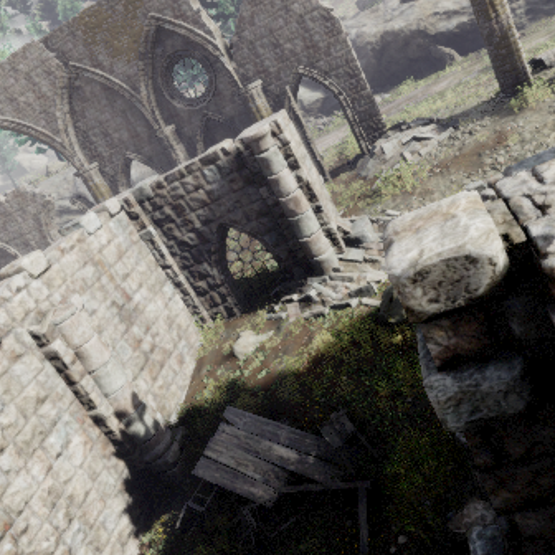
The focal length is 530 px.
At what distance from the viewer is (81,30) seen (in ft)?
63.2

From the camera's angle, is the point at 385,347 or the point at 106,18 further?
the point at 106,18

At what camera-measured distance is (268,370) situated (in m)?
13.2

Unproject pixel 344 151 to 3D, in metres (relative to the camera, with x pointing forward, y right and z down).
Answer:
(22.49, 2.92, -5.56)

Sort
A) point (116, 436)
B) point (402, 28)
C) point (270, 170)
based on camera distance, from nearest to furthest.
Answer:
point (116, 436)
point (270, 170)
point (402, 28)

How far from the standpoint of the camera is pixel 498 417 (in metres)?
3.58

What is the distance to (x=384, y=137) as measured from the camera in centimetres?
1866

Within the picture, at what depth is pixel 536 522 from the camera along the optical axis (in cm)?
408

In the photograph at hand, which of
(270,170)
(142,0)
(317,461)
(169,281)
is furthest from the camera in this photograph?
(142,0)

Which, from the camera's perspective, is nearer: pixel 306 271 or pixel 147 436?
pixel 147 436

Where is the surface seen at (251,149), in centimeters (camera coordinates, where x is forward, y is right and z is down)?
(1295, -63, -323)

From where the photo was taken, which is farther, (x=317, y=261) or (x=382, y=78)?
(x=382, y=78)

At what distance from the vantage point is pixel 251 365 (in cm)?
1379

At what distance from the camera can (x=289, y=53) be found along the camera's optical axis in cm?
1801

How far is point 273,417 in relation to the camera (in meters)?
12.0

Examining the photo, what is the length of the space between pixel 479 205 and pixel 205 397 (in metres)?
11.5

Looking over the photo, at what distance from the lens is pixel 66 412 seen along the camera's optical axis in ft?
35.2

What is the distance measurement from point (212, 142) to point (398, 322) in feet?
39.5

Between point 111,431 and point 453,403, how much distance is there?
932 centimetres

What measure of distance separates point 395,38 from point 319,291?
21.1 meters

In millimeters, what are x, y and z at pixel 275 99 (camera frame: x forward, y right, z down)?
(18973, -83, -6591)

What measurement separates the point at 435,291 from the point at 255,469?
817 cm

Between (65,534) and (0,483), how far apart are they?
1.62 meters
